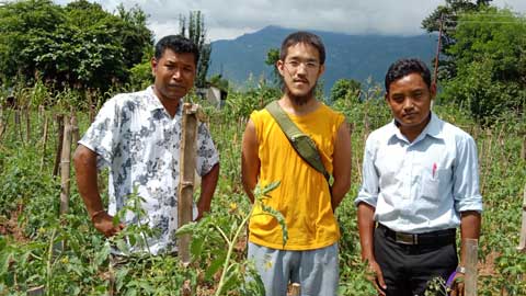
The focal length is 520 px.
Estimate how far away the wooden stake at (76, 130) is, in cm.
379.3
